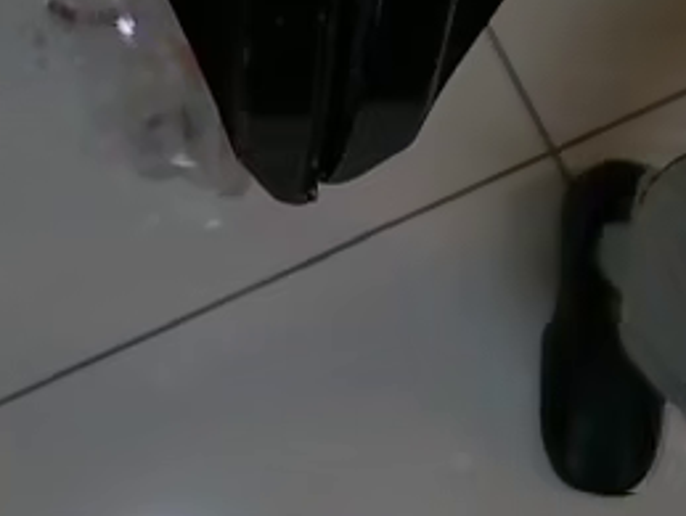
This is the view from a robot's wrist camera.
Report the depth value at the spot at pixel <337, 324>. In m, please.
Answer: 0.642 m
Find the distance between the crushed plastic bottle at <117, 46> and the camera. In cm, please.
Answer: 64.1 cm
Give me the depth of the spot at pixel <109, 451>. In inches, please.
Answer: 24.7 in
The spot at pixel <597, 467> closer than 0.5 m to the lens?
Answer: no
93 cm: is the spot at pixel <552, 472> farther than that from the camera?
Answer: no
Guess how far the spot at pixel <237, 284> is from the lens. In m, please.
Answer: 0.645 m
